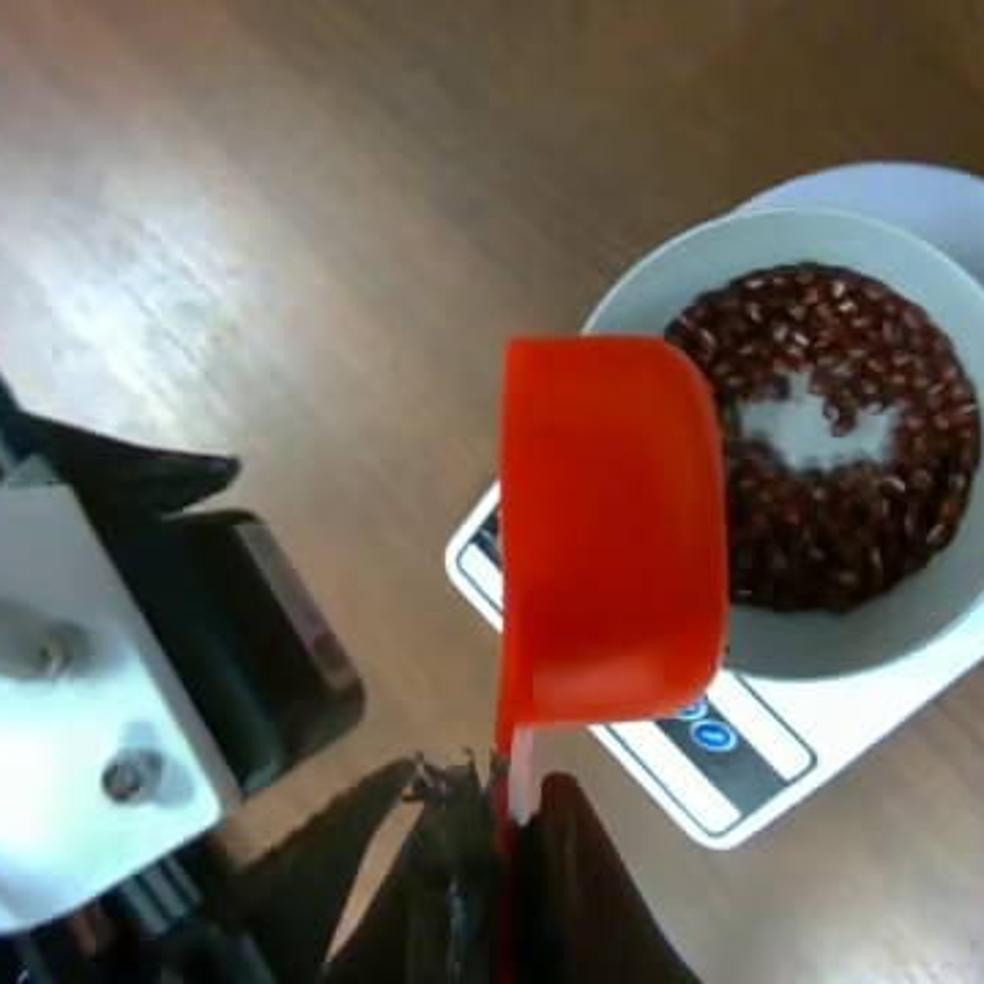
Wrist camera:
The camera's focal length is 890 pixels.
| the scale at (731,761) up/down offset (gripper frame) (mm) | down 143 |
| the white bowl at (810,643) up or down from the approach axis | down |
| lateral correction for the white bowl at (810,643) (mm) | right 77 |
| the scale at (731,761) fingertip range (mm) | 233 |
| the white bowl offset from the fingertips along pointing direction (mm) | 132 |
